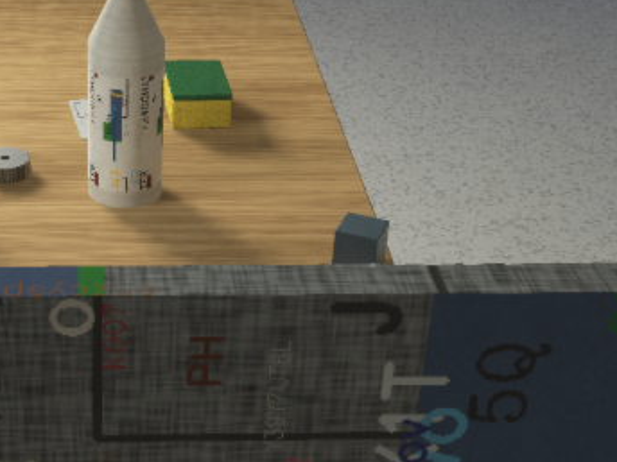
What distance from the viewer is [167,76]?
1294mm

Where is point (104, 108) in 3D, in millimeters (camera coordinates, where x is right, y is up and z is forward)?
(-163, 99, 1091)

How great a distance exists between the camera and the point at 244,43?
1471 mm

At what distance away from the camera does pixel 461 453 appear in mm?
522

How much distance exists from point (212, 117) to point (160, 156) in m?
0.148

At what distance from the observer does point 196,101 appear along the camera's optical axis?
126.2cm

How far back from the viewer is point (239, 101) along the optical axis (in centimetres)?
133.8

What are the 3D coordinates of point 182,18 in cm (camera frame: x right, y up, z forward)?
(-14.1, 23.7, 152.6)

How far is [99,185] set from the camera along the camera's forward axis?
1127mm

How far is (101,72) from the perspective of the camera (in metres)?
1.078

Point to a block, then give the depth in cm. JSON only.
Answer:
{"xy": [359, 240], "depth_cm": 105.1}

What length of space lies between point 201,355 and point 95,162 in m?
0.659

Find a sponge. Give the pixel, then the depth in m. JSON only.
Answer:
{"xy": [198, 95], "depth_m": 1.258}

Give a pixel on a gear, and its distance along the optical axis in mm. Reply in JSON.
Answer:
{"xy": [6, 165], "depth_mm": 1152}

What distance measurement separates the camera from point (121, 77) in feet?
3.526
